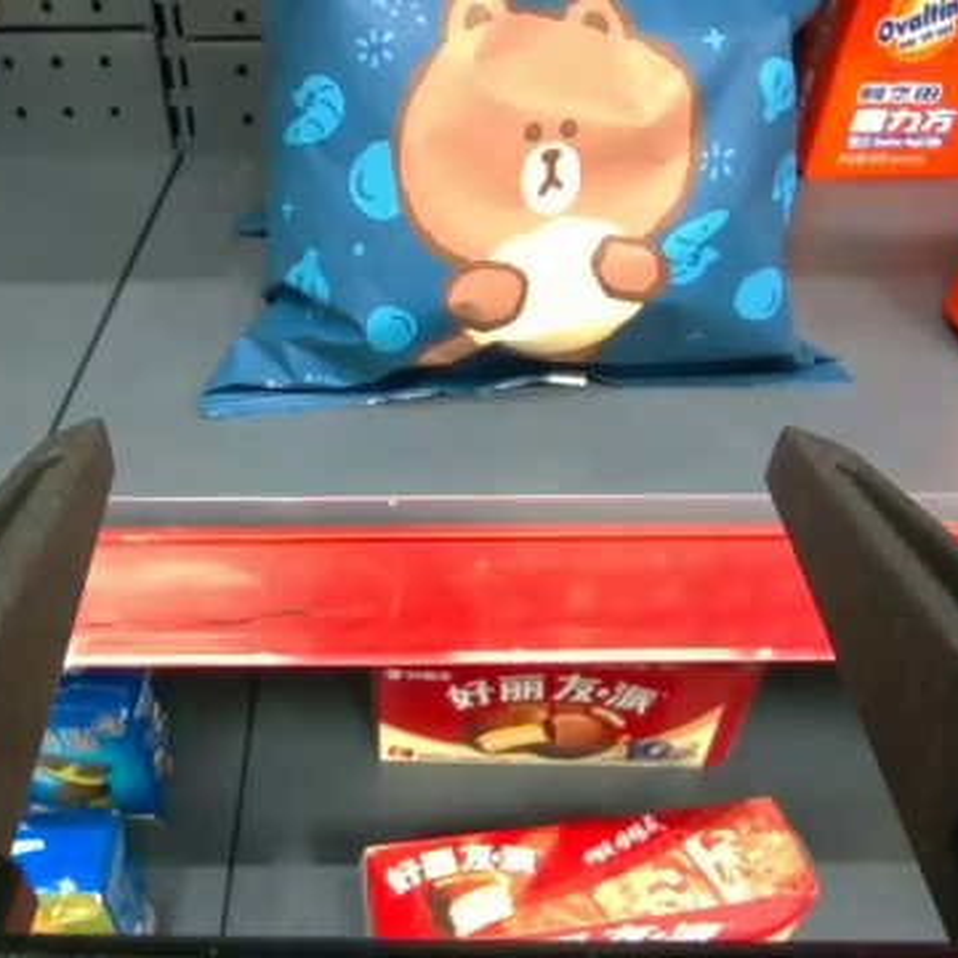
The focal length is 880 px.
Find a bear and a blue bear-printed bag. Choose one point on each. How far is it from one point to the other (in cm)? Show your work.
Bear: pixel (552, 123), depth ≈ 23.2 cm
Blue bear-printed bag: pixel (528, 200), depth ≈ 23.8 cm
Difference across the image ≈ 2.0 cm
Depth difference = 23.8 - 23.2 = 0.6 cm
Total distance = √(difference across the image² + depth difference²) = √(2.0² + 0.6²) = 2.1 cm
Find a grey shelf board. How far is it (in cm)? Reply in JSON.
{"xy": [331, 802], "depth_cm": 54.9}
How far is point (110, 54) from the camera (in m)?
0.45
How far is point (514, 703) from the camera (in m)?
0.54
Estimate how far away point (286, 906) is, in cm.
50.6
